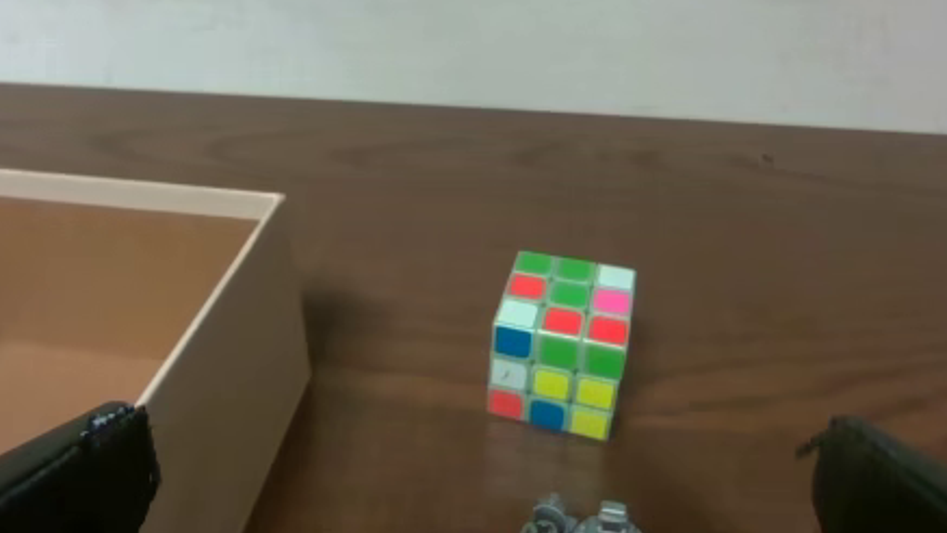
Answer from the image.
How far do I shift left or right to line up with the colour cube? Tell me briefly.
Around 0.033 metres right.
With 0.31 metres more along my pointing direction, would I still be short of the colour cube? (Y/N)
N.
